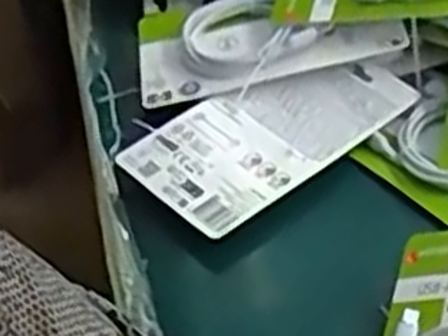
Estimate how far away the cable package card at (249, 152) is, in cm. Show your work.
Opposite edges: (167, 206), (376, 65)
Physical span ≈ 16.1 cm
Apparent span = √((376 − 167)² + (206 − 65)²) = 252 px
Focal length ≈ 970 px
Distance = focal length × physical span ÷ apparent span = 970 × 16.1 ÷ 252 = 62.0 cm
